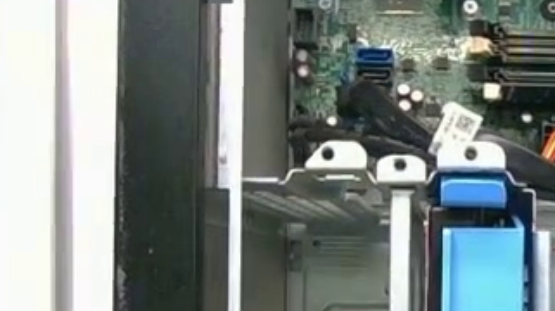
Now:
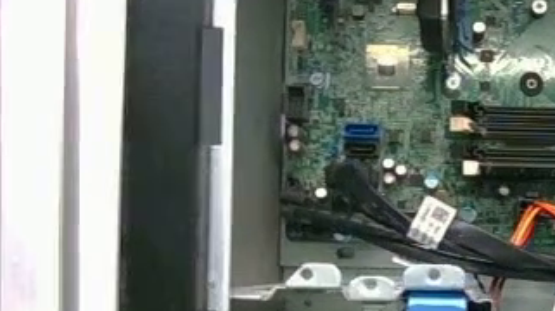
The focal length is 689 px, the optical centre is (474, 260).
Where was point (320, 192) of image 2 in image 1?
[331, 121]
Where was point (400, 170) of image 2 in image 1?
[416, 96]
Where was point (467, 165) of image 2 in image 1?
[488, 87]
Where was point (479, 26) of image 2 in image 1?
out of view
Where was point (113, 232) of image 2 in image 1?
[109, 171]
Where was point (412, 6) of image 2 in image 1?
out of view
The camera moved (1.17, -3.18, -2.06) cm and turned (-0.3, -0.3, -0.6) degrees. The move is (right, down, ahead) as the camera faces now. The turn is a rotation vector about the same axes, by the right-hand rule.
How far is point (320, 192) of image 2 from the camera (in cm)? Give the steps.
In image 1: (331, 121)
Lens distortion: small
Corrected for the turn = (331, 121) rotated by (0.3, 0.3, 0.6) degrees = (336, 116)
Disparity in y = 116 - 192 = -76 px
Pixels from centre = 116 - 260 = -144 px
Depth = (focal length × move down - pixels from centre × move ahead) / disparity = (689 × (-3.18) - (-144) × (-2.06)) / (-76) = (-2191.02 - 296.64) / (-76) = -2487.66 / (-76) = 32.7 cm
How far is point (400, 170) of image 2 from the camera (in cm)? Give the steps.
In image 1: (416, 96)
Lens distortion: small
Corrected for the turn = (416, 96) rotated by (0.3, 0.3, 0.6) degrees = (421, 92)
Disparity in y = 92 - 170 = -78 px
Pixels from centre = 92 - 260 = -168 px
Depth = (focal length × move down - pixels from centre × move ahead) / disparity = (689 × (-3.18) - (-168) × (-2.06)) / (-78) = (-2191.02 - 346.08) / (-78) = -2537.1 / (-78) = 32.5 cm
